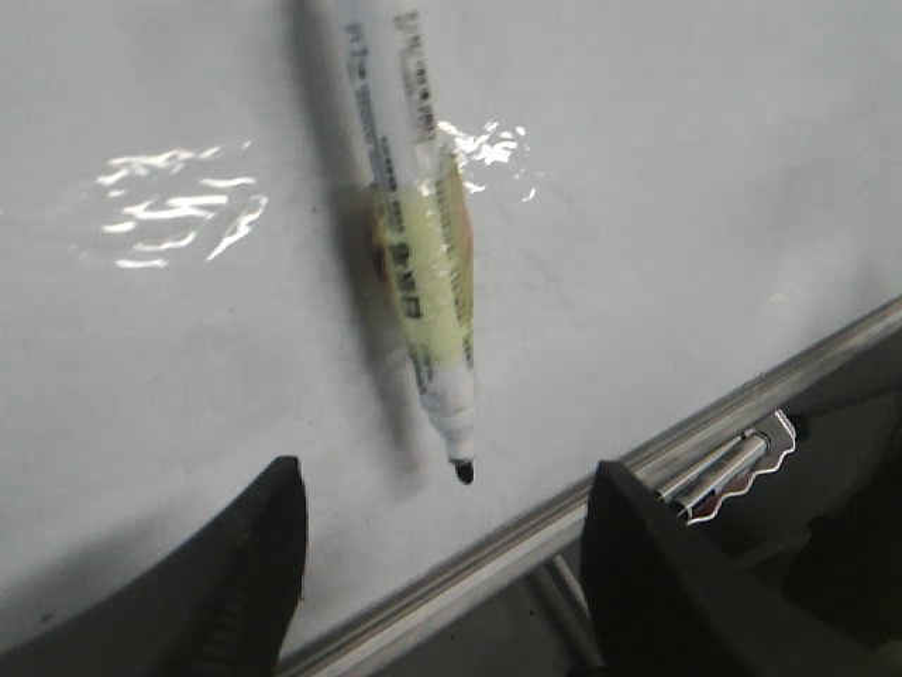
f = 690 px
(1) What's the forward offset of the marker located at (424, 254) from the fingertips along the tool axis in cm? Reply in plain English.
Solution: Depth-wise, along the approach, the marker located at (424, 254) lies in front of the fingers by 5.5 cm.
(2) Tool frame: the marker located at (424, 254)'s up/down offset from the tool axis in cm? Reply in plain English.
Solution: Seen from the wrist camera, the marker located at (424, 254) sits off the gripper axis vertically, at 2.8 cm up.
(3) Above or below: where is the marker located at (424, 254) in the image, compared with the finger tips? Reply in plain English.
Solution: In the image, the marker located at (424, 254) is above the finger tips.
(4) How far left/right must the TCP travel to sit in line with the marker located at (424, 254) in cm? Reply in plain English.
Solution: The horizontal offset in the image from the tool tip to the marker located at (424, 254) is 0.5 cm to the left.
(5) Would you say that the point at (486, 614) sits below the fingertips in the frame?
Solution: Yes.
